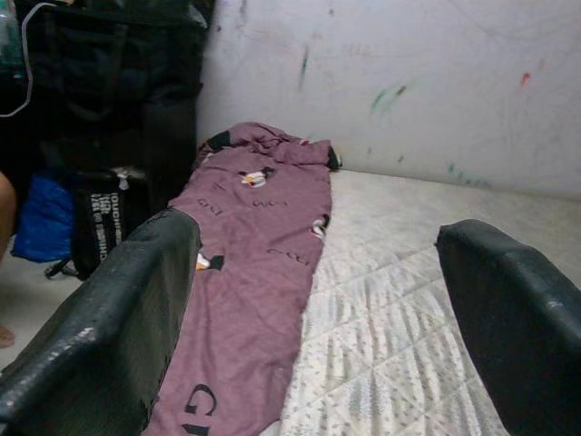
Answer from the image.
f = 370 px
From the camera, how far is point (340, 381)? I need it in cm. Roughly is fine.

Approximately 54 cm

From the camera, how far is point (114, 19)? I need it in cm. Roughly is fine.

Approximately 92 cm

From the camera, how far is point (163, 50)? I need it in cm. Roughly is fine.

Approximately 96 cm

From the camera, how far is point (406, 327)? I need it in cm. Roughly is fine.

Approximately 66 cm

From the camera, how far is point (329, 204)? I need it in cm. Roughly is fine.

Approximately 104 cm

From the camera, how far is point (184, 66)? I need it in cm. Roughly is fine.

Approximately 103 cm

